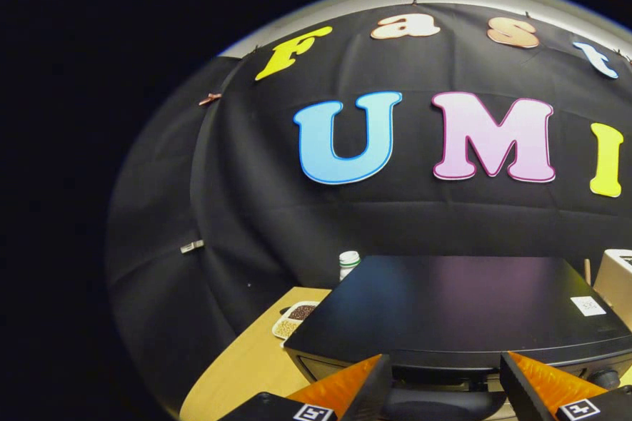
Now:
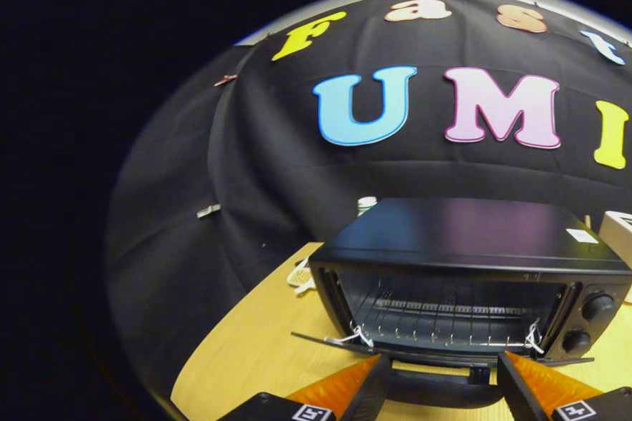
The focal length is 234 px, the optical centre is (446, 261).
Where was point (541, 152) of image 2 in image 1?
[535, 186]
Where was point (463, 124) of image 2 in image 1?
[452, 159]
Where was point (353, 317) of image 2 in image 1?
hidden
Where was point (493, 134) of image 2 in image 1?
[484, 169]
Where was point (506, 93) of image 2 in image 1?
[498, 121]
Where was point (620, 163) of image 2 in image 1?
[616, 191]
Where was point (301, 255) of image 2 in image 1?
[286, 302]
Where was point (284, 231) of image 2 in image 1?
[269, 273]
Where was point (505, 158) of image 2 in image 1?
[498, 195]
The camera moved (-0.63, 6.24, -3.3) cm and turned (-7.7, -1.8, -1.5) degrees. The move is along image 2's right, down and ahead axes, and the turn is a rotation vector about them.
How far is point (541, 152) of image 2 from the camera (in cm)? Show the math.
Same point in image 1: (535, 186)
Lens distortion: too large to triangulate
Depth by eye ≈ 61.4 cm
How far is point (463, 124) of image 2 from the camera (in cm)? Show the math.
Same point in image 1: (452, 159)
Lens distortion: too large to triangulate
Depth by eye ≈ 56.9 cm
